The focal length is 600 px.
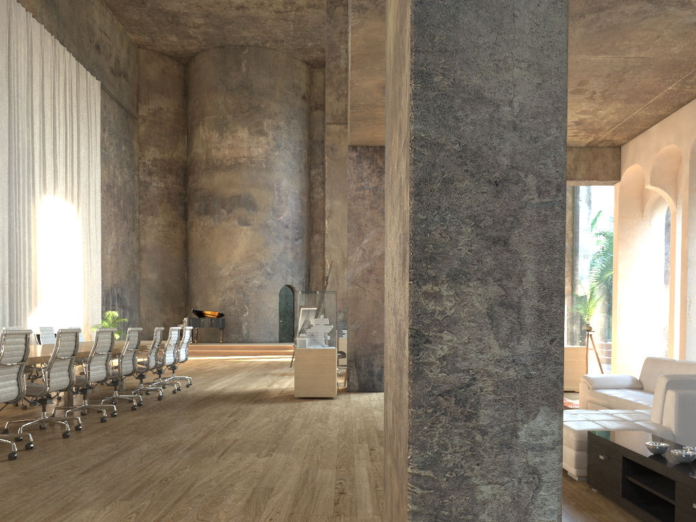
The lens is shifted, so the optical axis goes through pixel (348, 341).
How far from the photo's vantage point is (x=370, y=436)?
5.69 meters

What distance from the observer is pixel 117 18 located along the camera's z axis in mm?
20505

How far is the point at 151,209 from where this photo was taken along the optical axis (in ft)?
75.9

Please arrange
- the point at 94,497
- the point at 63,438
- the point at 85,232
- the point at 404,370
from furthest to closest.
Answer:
1. the point at 85,232
2. the point at 63,438
3. the point at 94,497
4. the point at 404,370

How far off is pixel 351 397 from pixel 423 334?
7035mm

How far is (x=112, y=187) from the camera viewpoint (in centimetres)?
2028

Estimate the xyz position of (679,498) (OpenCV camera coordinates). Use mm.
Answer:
(1588, 751, 2863)

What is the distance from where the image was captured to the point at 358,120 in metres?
8.15

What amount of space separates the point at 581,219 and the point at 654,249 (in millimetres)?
4982

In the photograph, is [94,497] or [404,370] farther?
[94,497]

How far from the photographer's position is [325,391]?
27.9 ft

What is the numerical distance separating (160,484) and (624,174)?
8405 millimetres

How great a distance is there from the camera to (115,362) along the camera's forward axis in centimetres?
1641

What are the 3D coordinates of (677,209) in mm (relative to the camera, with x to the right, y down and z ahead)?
(4654, -1876, 8441)

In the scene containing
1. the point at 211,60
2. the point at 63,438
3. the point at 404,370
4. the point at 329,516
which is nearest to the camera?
the point at 404,370

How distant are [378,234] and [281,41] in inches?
639

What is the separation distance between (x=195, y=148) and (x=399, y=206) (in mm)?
23368

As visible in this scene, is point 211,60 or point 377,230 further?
point 211,60

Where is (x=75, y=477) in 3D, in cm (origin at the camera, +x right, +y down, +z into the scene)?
(-190, 94, 415)

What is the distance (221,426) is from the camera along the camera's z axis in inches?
245

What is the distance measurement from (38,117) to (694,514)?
16.8 meters

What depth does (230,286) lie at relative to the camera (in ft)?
74.7

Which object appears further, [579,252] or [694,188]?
[579,252]
